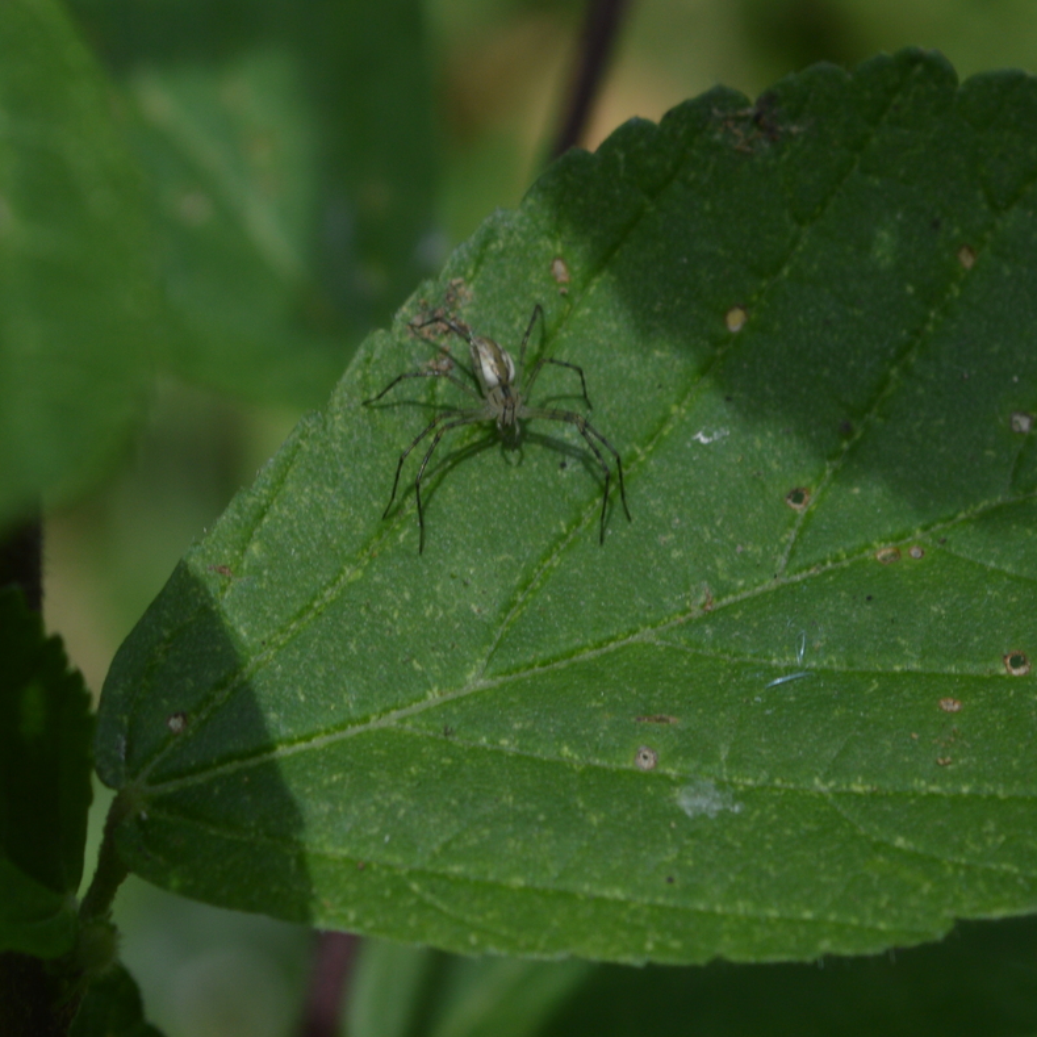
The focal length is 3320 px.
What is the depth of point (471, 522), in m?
0.24
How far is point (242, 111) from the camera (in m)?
0.36
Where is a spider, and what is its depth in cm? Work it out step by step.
Location: (496, 410)
Edges: (397, 376), (626, 469)
Span in pixels = sqrt((626 - 397)**2 + (469 - 376)**2) = 247 px
Real span ~ 1.8 cm
Distance = focal length * real span / span in pixels = 3320 * 1.8 / 247 = 24.2 cm
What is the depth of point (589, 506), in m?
0.24
